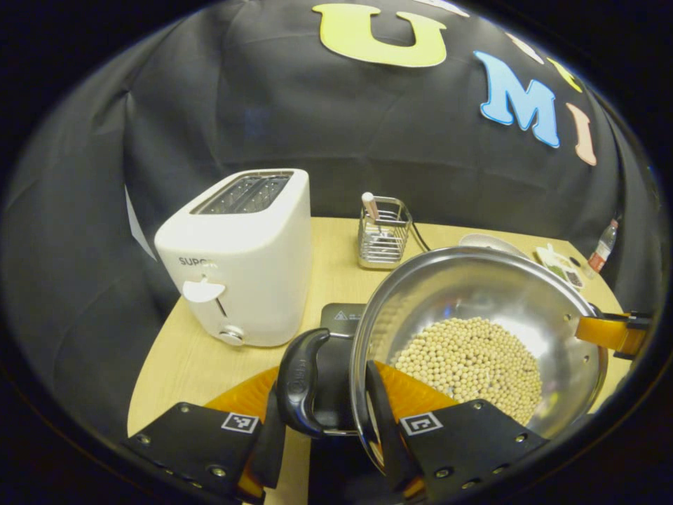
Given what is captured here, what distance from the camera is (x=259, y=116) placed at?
386 mm

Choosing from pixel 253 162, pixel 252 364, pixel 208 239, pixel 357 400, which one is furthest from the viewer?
pixel 253 162

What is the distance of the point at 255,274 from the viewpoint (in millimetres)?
150

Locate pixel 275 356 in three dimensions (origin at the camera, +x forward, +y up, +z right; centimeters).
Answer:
(21.0, -12.6, -6.5)

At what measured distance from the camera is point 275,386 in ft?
0.324

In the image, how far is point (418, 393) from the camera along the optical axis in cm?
8.6

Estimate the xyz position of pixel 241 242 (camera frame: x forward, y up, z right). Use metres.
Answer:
(0.134, 0.008, -0.060)

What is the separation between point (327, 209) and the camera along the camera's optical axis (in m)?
0.543

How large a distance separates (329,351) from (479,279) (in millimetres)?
189

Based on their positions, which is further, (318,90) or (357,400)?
(318,90)

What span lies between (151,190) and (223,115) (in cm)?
31.5

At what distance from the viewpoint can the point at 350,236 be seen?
0.464 m

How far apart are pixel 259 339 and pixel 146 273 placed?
511mm

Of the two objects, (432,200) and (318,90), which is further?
(432,200)

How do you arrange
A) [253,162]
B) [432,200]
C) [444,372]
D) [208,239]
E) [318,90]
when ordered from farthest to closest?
[432,200] > [253,162] > [318,90] > [444,372] > [208,239]

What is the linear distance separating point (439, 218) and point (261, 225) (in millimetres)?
538

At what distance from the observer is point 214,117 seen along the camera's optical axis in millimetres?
372

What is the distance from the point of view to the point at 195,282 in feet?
0.502

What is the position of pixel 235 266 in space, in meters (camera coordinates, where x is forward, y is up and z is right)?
(0.139, -0.011, -0.067)

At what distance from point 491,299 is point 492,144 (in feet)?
1.538

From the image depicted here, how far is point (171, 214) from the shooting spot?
1.668 ft

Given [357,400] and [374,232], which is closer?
[357,400]

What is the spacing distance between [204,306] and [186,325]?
0.131 metres
